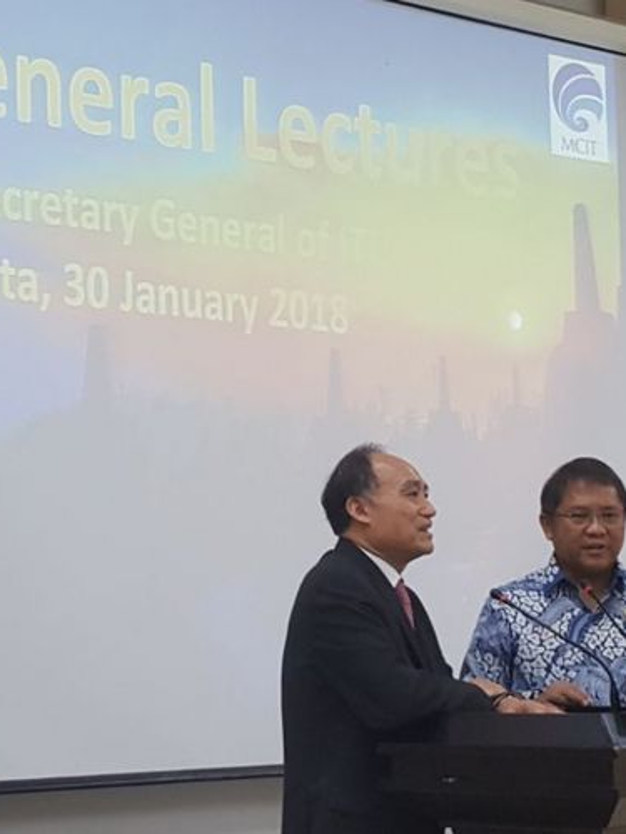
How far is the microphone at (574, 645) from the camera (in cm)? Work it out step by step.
Edge pixels: (490, 591), (621, 708)
Actual span across the line of sight ≈ 29.6 cm
Span in pixels = √((621 - 490)² + (708 - 591)²) = 176 px
Focal length ≈ 1800 px
Distance from the camera = focal length · actual span / span in pixels = 1800 · 29.6 / 176 = 302.7 cm
